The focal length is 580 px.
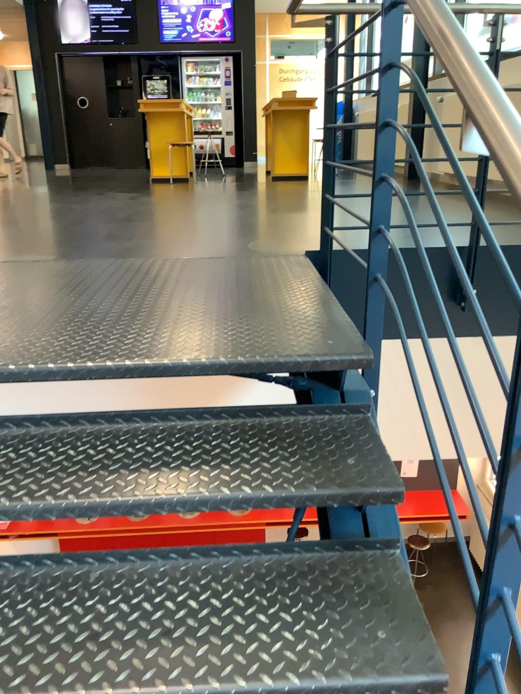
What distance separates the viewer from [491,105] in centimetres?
62

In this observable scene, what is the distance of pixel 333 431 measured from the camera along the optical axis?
4.59ft

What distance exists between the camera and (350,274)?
2.72 meters

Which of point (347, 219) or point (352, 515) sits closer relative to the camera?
point (352, 515)

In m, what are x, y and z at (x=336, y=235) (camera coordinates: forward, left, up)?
(3.05, -0.41, 0.55)

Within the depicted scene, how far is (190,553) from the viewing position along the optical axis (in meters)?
1.22

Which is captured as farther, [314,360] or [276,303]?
[276,303]

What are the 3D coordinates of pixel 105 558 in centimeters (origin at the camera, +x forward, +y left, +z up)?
(121, 32, -46)

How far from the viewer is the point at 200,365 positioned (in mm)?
1363

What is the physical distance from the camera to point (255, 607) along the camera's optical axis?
3.61ft

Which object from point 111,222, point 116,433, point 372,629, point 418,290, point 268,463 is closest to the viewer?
point 372,629

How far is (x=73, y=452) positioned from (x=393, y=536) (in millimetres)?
744

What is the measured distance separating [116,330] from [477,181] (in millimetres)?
1382

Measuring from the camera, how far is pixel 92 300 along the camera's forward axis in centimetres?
192

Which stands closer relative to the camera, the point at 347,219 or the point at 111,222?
the point at 347,219

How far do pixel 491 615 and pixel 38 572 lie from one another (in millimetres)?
862

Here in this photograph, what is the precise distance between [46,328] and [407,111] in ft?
3.66

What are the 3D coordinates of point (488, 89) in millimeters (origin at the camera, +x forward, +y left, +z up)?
(639, -253, 276)

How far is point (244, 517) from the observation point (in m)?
1.21

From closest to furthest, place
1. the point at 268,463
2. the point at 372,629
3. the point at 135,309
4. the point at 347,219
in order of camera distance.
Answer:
the point at 372,629 → the point at 268,463 → the point at 135,309 → the point at 347,219

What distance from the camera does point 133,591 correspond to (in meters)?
1.14

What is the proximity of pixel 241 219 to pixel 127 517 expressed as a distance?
2737 millimetres

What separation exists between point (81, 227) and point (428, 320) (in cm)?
213
